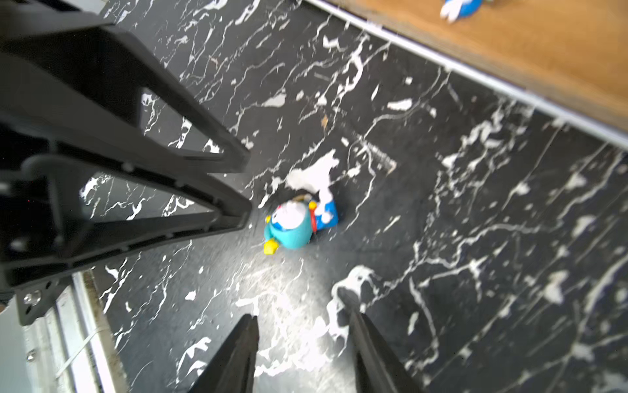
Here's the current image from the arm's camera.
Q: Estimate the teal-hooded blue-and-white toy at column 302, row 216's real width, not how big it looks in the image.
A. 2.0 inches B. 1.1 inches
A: B.
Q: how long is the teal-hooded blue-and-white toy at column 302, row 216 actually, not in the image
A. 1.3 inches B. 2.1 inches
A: B.
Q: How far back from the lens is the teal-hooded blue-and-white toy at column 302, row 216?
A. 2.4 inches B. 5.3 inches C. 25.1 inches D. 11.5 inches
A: B.
